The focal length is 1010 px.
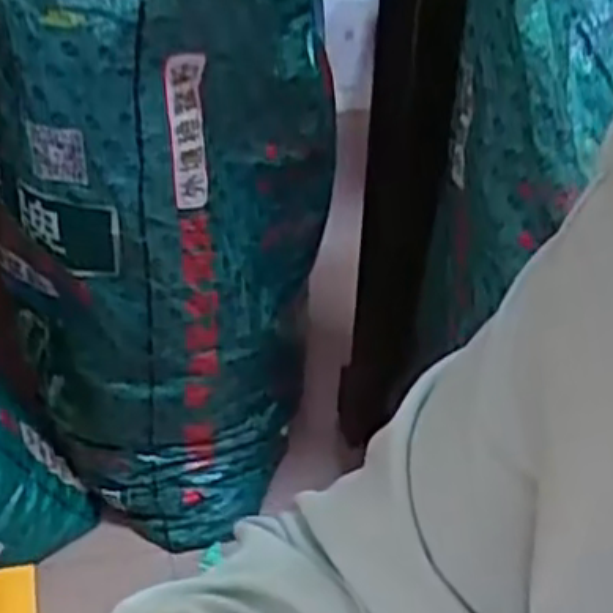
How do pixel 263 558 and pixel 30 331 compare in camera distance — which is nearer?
pixel 263 558

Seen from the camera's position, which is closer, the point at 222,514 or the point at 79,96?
the point at 79,96

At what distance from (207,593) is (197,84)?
1.808ft

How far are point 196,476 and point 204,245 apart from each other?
0.294 metres

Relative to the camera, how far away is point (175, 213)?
83.5cm

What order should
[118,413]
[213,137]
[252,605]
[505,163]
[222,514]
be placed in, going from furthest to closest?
1. [222,514]
2. [118,413]
3. [213,137]
4. [505,163]
5. [252,605]

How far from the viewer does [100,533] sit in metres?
1.062

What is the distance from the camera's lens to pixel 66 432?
3.347 ft

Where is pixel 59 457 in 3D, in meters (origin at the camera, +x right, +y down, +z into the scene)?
(-0.264, 0.161, 1.053)

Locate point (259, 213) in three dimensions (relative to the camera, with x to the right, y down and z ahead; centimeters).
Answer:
(-4.2, -8.2, 90.7)

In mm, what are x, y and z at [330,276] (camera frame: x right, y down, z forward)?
(28, -35, 1222)

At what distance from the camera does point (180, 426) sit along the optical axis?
97.7 centimetres

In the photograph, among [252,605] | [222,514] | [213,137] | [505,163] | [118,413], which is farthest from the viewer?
[222,514]

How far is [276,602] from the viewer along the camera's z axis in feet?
1.010

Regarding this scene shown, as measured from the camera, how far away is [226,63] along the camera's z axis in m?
0.770

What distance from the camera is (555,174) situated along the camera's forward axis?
0.737m

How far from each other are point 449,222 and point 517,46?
17.0 cm

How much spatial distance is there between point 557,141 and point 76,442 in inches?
22.31

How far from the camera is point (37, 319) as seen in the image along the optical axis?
0.997 metres

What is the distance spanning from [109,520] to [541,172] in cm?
59.9

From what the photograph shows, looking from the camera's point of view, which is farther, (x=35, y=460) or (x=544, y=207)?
(x=35, y=460)

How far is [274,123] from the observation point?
2.797 feet

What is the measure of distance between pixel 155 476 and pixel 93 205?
33.6cm
